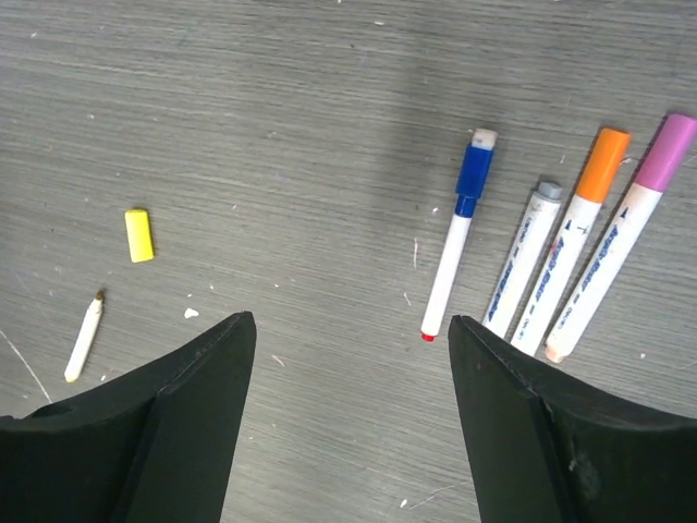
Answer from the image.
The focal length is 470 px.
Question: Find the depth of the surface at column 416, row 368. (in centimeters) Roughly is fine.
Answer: About 27 cm.

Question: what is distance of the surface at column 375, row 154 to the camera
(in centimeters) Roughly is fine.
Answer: About 23 cm.

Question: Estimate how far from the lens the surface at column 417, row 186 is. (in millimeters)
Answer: About 234 mm.

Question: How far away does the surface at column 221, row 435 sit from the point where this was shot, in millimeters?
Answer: About 115 mm.

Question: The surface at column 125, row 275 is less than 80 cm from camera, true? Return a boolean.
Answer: True

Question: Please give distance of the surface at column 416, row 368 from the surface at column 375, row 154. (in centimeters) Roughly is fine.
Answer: About 12 cm.

